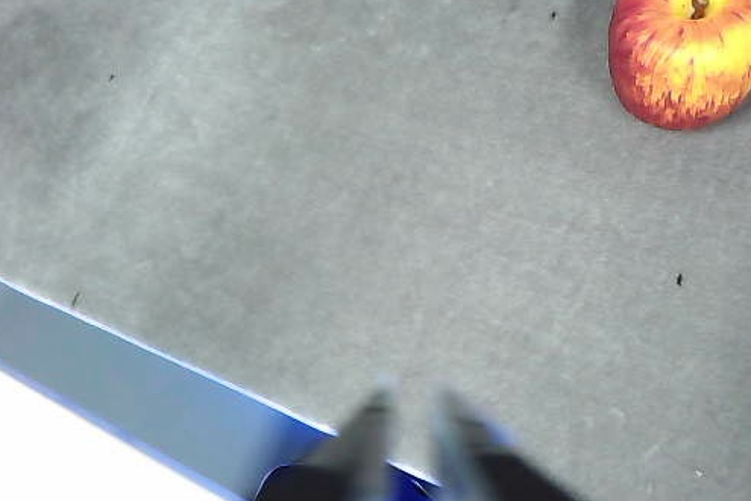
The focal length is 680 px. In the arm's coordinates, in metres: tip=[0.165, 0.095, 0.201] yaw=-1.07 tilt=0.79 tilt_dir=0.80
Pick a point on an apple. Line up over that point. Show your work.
Apple: at (691, 35)
Spot straight below the gripper: (532, 483)
Error right in the picture ≈ 0.082 m
Error up in the picture ≈ 0.171 m
Picture right, in the arm's axes = (cos(yaw), sin(yaw)) = (cos(-1.07), sin(-1.07)) = (0.480, -0.877)
Picture up, in the arm's axes = (-sin(yaw), cos(yaw)) = (0.877, 0.480)
Move = error right × picture right + error up × picture up = 0.082 × (0.480, -0.877) + 0.171 × (0.877, 0.480) = (0.189, 0.010) m
Target = tip + move = (0.165, 0.095) + (0.189, 0.010) = (0.354, 0.105) m
Distance to move = √(0.189² + 0.010²) = 0.189 m
Lined up to begin with (within 0.02 m)? 0.189 ≥ 0.02, so no
